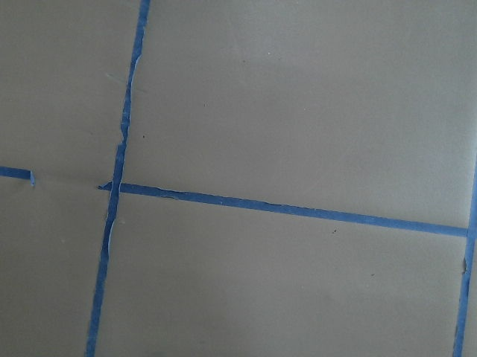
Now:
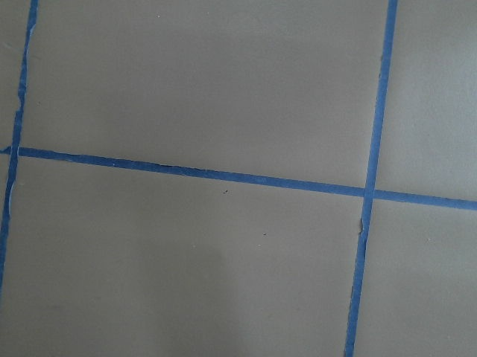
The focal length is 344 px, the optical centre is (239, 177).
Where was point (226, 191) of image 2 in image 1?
[334, 231]
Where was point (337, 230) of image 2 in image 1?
[442, 270]
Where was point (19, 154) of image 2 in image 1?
[121, 190]
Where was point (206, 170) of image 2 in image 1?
[315, 209]
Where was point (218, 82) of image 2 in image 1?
[327, 121]
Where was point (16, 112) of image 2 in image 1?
[119, 146]
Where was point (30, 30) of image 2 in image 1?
[135, 61]
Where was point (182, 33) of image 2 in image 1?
[292, 70]
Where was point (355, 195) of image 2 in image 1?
[459, 235]
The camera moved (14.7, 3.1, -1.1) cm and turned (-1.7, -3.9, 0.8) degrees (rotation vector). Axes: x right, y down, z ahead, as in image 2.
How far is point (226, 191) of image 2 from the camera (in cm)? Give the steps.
Match in image 1: (334, 231)
Lens distortion: small
Without the rotation = (334, 231) rotated by (1.7, 3.9, -0.8) degrees = (360, 220)
Disparity in x = 360 − 226 = 134 px
Pixels from centre = 360 − 239 = 121 px
Depth = (focal length × move right − pixels from centre × move ahead) / disparity = (344 × 14.7 − 121 × (-1.1)) / 134 = (5056.8 − (-133.1)) / 134 = 5189.9 / 134 = 38.7 cm
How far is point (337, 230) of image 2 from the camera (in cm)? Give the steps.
Match in image 1: (442, 270)
Lens distortion: small
Without the rotation = (442, 270) rotated by (1.7, 3.9, -0.8) degrees = (474, 260)
Disparity in x = 474 − 337 = 137 px
Pixels from centre = 474 − 239 = 235 px
Depth = (focal length × move right − pixels from centre × move ahead) / disparity = (344 × 14.7 − 235 × (-1.1)) / 137 = (5056.8 − (-258.5)) / 137 = 5315.3 / 137 = 38.8 cm
